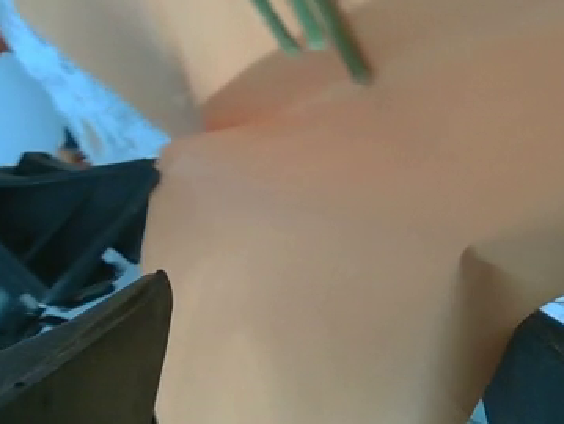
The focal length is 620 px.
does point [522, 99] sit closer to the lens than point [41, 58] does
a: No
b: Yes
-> b
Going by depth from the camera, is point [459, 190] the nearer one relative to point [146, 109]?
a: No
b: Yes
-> b
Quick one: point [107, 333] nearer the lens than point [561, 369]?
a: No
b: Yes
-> a
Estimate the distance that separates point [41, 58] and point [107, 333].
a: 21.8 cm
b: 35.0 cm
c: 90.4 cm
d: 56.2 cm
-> d
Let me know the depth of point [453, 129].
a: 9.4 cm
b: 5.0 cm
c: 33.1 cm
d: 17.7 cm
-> d
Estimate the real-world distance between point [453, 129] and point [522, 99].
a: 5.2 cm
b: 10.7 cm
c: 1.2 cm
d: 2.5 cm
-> d
